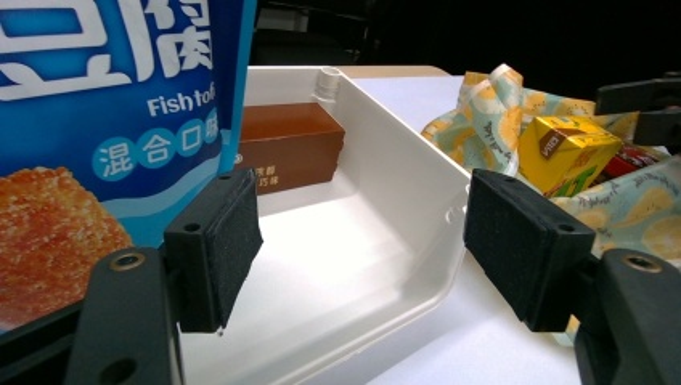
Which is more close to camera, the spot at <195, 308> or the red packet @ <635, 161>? spot at <195, 308>
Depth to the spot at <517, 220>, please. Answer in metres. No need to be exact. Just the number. 0.08
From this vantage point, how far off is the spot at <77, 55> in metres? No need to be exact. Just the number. 0.11
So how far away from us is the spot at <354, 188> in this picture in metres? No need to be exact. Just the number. 0.31
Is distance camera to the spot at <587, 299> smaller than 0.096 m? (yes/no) yes
